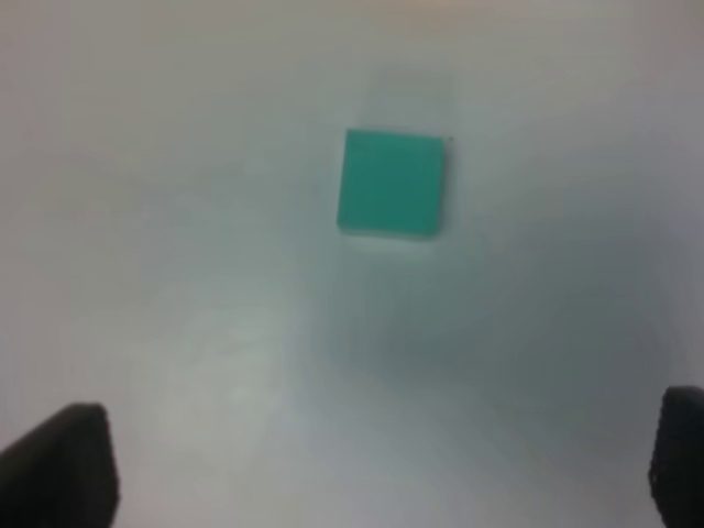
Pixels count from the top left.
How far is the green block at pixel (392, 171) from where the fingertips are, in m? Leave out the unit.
0.169
